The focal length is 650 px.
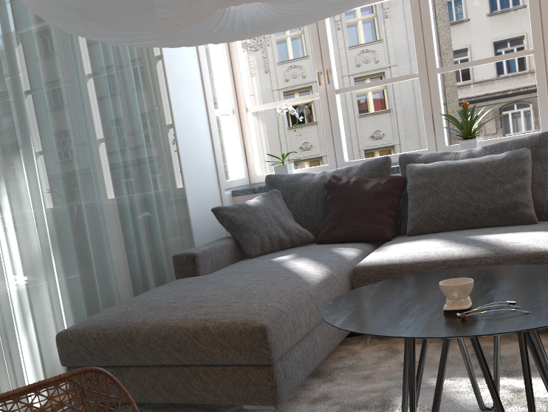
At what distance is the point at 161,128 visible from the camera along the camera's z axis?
3.91 metres

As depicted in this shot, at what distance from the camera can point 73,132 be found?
10.4 feet

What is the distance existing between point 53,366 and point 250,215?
4.83 feet

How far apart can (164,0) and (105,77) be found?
1.61 meters

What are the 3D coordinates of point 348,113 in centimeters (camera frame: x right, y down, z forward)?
(697, -857, 6237)

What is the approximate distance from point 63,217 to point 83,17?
1.20 m

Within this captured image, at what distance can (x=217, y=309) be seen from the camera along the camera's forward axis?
2.47 metres

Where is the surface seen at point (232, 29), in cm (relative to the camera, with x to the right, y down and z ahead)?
(-16, -66, 249)

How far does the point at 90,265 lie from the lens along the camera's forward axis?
3.16 meters

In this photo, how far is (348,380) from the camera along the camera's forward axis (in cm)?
269

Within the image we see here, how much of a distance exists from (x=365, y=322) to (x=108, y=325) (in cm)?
119

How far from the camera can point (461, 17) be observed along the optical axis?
189 ft

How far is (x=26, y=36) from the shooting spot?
9.73 ft

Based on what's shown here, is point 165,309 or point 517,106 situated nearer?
point 165,309

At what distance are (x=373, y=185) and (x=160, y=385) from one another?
74.2 inches

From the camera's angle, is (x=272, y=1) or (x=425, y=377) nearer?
(x=272, y=1)

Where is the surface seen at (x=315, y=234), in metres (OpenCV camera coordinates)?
(0.25, 0.17, 3.97)

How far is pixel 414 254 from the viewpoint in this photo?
3.09 meters

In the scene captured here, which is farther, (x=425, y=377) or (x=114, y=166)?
(x=114, y=166)

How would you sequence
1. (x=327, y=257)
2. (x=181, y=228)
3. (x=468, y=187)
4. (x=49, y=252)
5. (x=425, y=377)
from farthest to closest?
(x=181, y=228)
(x=468, y=187)
(x=327, y=257)
(x=49, y=252)
(x=425, y=377)

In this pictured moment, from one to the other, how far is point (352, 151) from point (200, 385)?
200 feet

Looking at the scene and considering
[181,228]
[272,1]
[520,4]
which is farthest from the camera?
[520,4]

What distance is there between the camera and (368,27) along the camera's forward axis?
60.5 metres
